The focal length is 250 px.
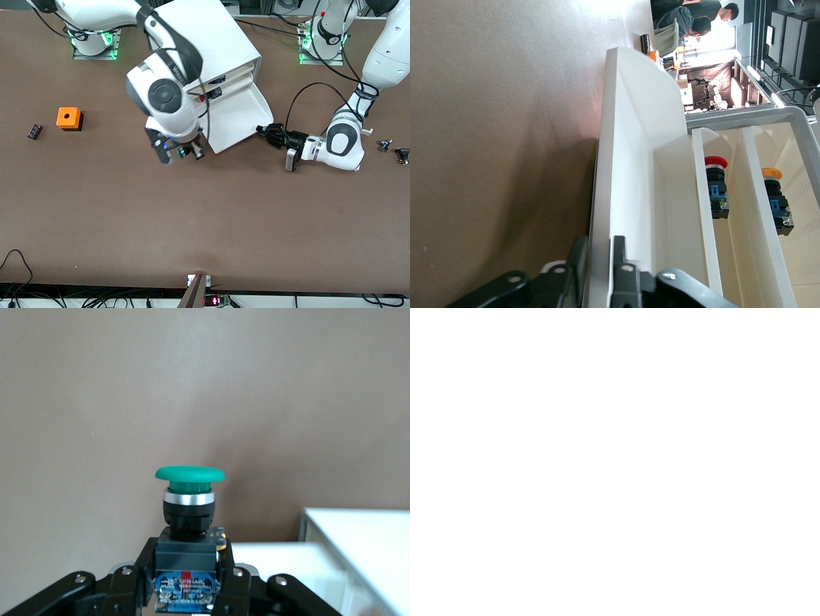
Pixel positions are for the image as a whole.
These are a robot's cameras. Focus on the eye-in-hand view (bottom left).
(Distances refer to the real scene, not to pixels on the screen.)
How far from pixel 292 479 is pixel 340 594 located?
15.9cm

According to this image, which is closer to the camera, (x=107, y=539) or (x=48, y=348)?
(x=48, y=348)

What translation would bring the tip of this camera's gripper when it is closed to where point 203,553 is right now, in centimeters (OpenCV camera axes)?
(0.9, -1.3, -3.6)

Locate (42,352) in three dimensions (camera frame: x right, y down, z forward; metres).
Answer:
(-0.219, -0.147, 0.328)

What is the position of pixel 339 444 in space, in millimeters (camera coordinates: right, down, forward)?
(193, -27, 358)

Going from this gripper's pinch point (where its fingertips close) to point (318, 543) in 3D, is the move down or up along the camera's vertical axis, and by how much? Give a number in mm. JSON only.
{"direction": "down", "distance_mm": 48}

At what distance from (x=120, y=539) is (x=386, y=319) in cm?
48.7

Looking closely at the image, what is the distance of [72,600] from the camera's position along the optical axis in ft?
0.323

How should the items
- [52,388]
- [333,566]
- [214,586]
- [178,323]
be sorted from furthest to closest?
[52,388], [178,323], [333,566], [214,586]

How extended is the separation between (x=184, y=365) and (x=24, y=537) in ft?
1.216

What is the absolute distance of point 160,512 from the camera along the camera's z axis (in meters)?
0.386

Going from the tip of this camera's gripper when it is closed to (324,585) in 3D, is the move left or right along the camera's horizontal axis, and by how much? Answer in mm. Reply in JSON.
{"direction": "right", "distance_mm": 140}

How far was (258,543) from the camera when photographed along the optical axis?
0.399 metres

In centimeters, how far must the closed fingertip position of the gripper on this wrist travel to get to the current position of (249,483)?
22.5

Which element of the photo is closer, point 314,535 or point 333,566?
point 333,566

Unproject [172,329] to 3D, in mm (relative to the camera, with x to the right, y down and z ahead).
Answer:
(-44, -173, 321)

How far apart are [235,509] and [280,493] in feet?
0.240

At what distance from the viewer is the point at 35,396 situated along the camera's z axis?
34.2 cm

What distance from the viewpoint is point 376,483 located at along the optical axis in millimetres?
373

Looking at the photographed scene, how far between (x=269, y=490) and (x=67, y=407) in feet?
1.037

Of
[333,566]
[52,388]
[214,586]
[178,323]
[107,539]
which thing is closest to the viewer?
[214,586]

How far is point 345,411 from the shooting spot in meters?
0.346

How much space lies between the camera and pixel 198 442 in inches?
14.10

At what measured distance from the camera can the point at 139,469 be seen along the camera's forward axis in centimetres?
36.8

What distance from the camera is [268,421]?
350 millimetres

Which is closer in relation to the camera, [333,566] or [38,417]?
[333,566]

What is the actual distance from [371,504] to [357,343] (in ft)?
0.772
